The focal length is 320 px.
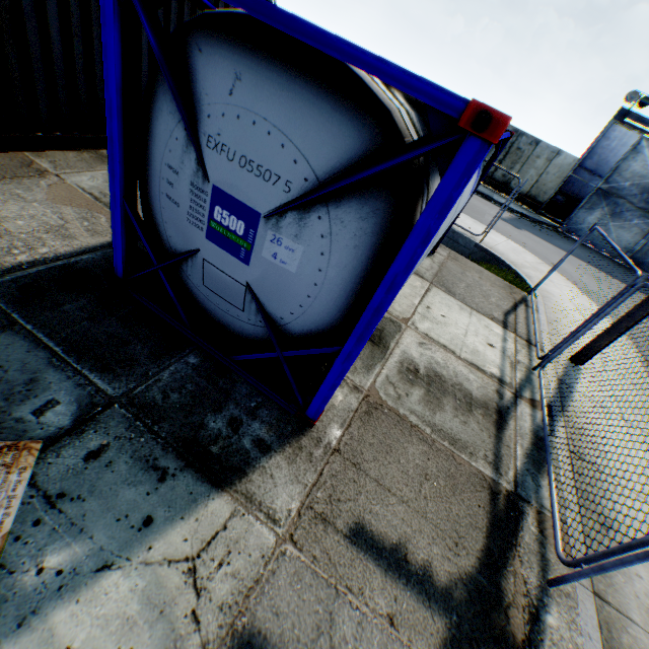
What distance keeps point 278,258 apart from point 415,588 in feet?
9.77

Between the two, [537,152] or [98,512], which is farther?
[537,152]

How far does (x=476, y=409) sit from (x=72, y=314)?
516 centimetres

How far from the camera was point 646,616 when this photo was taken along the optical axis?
10.8 feet

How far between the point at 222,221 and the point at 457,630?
3.85 m

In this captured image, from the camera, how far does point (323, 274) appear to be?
2.63 meters

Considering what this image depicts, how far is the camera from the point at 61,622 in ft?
6.27

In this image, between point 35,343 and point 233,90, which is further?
point 35,343

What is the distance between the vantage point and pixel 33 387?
9.09 ft

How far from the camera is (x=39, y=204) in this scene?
4.47 m

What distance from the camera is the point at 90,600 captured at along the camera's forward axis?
2012mm

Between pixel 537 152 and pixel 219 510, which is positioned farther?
pixel 537 152

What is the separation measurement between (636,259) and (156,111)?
26578 millimetres

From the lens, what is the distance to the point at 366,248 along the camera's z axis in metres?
2.45

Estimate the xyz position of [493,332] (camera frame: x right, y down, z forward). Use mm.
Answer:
(3445, 155, 6621)

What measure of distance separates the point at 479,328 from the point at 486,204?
1452 centimetres

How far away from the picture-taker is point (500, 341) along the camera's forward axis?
6.44 m

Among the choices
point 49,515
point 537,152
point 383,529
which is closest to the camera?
point 49,515

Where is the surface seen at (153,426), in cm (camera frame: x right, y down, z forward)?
(-153, 91, 290)

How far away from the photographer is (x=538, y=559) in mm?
3311

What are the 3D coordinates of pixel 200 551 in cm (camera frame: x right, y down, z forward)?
(-91, 166, 238)

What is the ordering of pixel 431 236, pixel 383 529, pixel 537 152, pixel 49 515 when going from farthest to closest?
1. pixel 537 152
2. pixel 383 529
3. pixel 49 515
4. pixel 431 236

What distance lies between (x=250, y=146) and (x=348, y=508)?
10.3ft
